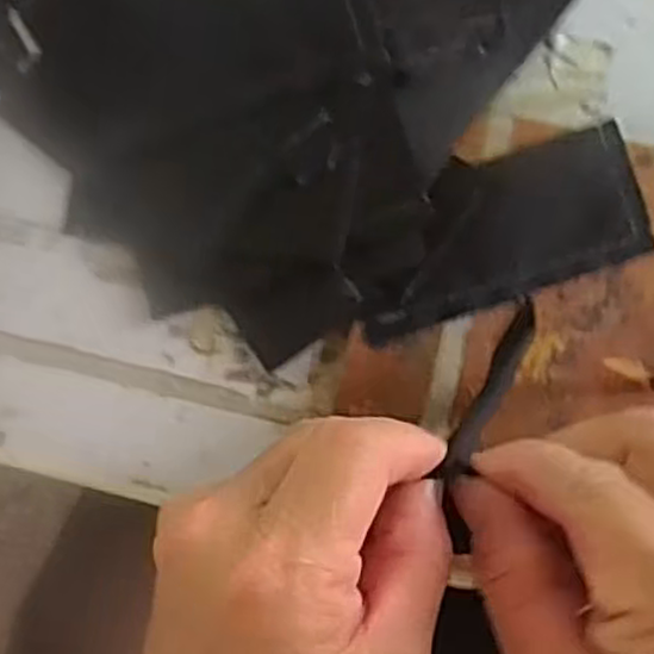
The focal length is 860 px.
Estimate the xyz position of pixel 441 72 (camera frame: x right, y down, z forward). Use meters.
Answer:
(0.042, -0.094, 0.350)

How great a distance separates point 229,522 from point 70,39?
0.26 meters

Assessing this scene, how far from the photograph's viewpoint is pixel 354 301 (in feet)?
1.11

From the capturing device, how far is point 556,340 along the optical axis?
0.34 metres

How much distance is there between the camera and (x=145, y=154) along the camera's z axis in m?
0.35

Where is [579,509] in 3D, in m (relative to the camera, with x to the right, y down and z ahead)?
(0.055, 0.041, 0.190)

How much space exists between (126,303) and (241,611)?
207 millimetres

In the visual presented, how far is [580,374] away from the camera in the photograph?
339 mm

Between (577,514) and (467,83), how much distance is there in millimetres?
210

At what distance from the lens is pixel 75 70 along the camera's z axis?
36.8 centimetres

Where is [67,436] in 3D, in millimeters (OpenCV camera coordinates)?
(-106, 45, 340)

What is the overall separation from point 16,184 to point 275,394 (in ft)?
0.46

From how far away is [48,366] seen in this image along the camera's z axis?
0.35 meters

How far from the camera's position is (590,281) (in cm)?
34.5

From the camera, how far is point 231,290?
0.35 metres

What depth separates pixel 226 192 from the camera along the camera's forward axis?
1.132 feet
